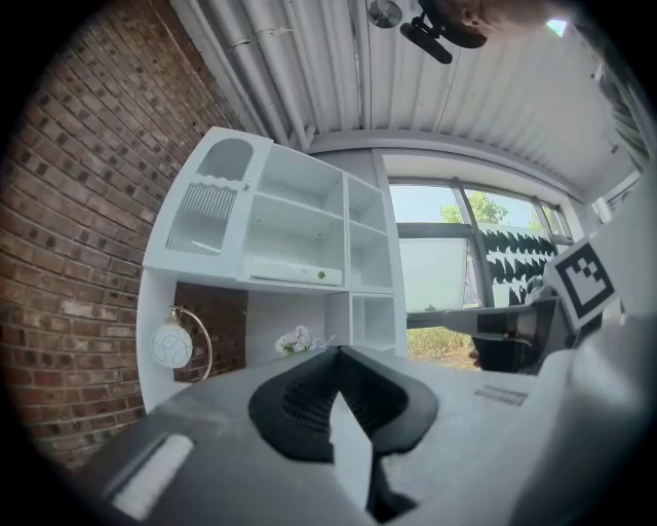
Where along the depth axis is the surface at (237, 157), counting from the camera? Don't use digits.
=> Forty-eight centimetres.
How far do you reckon the shelf at (292, 288) is from the surface at (346, 259)? Don't use digits.
=> Twenty-four centimetres.
Give the depth of the shelf at (292, 288) relative to the camera. Don't use digits.
=> Fifty-two centimetres.
